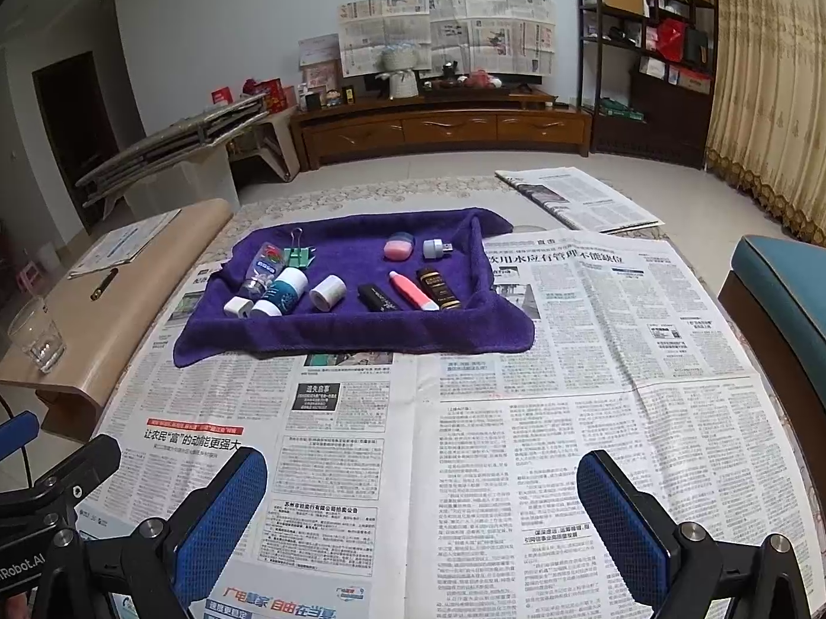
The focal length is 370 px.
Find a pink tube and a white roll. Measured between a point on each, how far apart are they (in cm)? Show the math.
Pink tube: at (413, 291), depth ≈ 38.3 cm
White roll: at (327, 291), depth ≈ 37.6 cm
Difference across the image ≈ 9.1 cm
Depth difference = 38.3 - 37.6 = 0.7 cm
Total distance = √(difference across the image² + depth difference²) = √(9.1² + 0.7²) = 9.1 cm
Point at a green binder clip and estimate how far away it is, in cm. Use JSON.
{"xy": [302, 254], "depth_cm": 45.4}
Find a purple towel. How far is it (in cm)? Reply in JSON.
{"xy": [356, 340], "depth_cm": 34.2}
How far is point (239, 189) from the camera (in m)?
2.00
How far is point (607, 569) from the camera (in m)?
0.19
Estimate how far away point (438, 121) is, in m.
1.85
